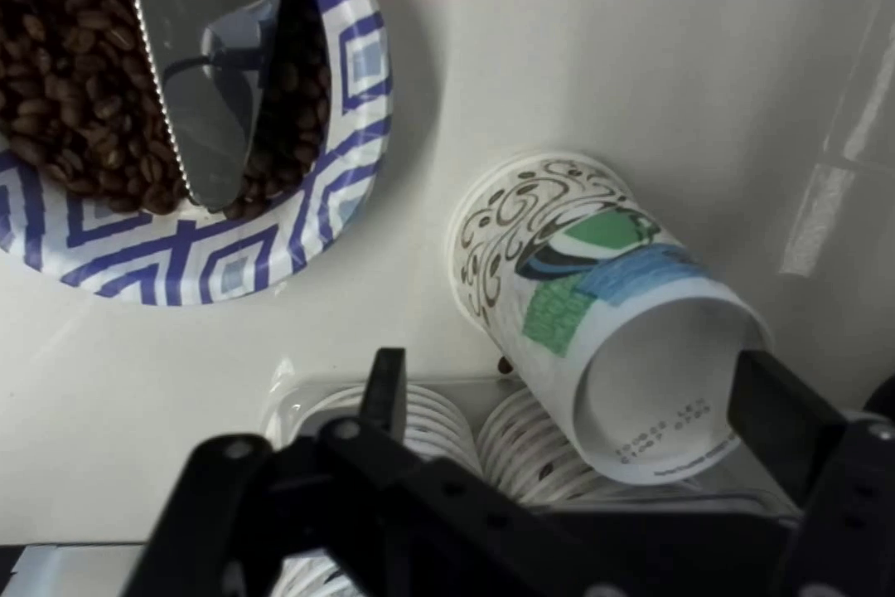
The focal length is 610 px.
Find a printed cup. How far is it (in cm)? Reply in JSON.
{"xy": [615, 324], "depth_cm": 15.4}
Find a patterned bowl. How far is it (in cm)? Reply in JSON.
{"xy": [187, 258], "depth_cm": 22.2}
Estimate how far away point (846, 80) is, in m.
0.267
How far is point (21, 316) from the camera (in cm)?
24.5
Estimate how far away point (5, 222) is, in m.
0.197
